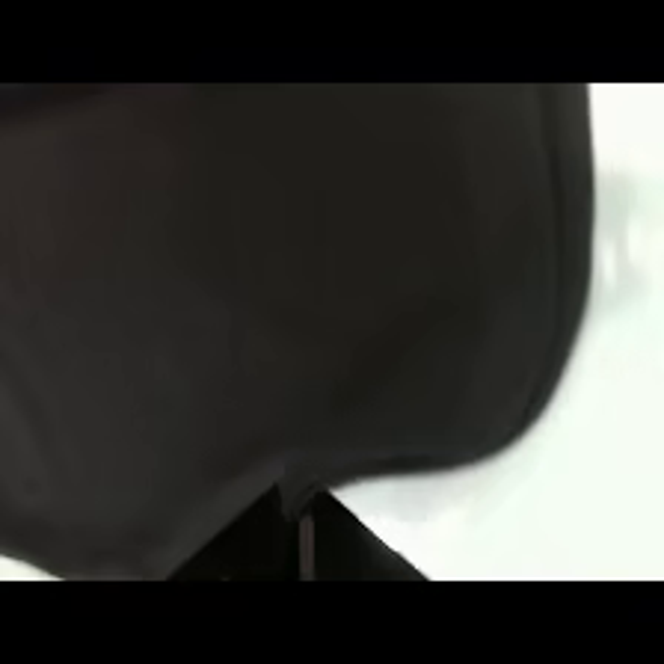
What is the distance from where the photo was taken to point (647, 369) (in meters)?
0.173

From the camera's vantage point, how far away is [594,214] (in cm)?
16.6

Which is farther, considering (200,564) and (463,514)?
(463,514)

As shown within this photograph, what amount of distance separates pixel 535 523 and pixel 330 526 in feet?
0.269

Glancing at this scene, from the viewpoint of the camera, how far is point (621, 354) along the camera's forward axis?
0.175m

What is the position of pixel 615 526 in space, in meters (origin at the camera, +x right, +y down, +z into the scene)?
(0.093, 0.044, 0.194)

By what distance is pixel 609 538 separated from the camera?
0.196 meters

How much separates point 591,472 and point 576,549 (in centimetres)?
2.7

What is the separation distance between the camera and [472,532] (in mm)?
220

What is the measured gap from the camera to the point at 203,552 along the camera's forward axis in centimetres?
14.3

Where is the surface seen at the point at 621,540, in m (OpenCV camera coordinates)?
(0.095, 0.049, 0.194)

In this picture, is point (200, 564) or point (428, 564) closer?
point (200, 564)

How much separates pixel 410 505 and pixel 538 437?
0.052 m

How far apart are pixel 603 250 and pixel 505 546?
98 millimetres

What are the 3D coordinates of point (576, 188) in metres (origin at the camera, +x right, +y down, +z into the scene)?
(0.070, -0.044, 0.166)

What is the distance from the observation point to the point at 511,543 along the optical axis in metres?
0.214

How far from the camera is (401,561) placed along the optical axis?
5.49 inches

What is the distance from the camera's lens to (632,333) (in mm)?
172

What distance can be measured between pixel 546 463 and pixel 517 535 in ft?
0.092

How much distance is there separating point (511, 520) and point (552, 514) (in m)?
0.013
